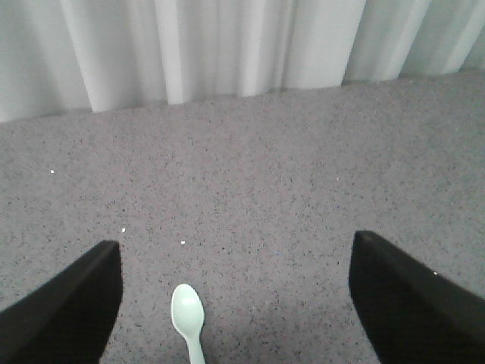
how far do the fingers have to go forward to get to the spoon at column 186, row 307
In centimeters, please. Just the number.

21.3

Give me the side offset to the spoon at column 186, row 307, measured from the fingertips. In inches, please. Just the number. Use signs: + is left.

1.9

